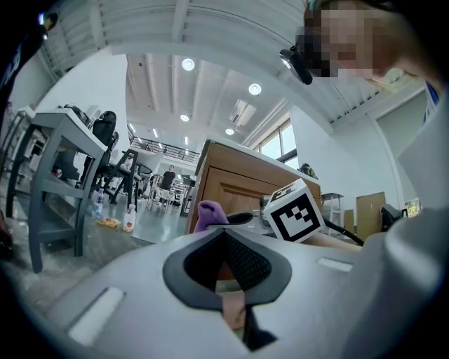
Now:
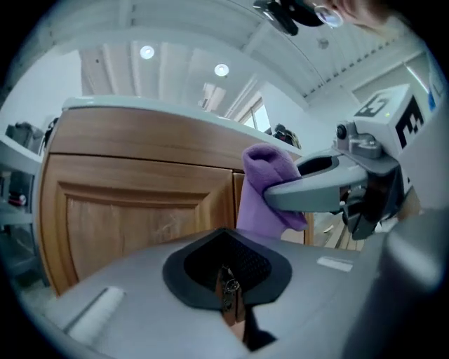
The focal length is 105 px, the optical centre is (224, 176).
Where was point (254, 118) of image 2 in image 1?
[280, 137]
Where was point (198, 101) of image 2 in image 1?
[230, 115]
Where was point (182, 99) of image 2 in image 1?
[214, 111]
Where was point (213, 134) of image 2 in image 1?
[279, 173]
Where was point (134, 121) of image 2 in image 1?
[254, 163]
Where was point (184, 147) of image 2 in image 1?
[271, 178]
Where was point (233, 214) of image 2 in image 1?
hidden
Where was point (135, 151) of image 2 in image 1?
[256, 177]
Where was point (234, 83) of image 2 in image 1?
[265, 102]
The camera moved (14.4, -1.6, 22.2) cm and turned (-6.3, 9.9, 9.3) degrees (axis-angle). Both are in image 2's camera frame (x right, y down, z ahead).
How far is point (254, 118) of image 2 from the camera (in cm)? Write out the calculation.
Same point in image 1: (280, 137)
Lens distortion: too large to triangulate
Depth by eye ≈ 444.7 cm
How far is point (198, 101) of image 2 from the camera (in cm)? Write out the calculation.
Same point in image 1: (230, 115)
Lens distortion: too large to triangulate
Depth by eye ≈ 506.2 cm
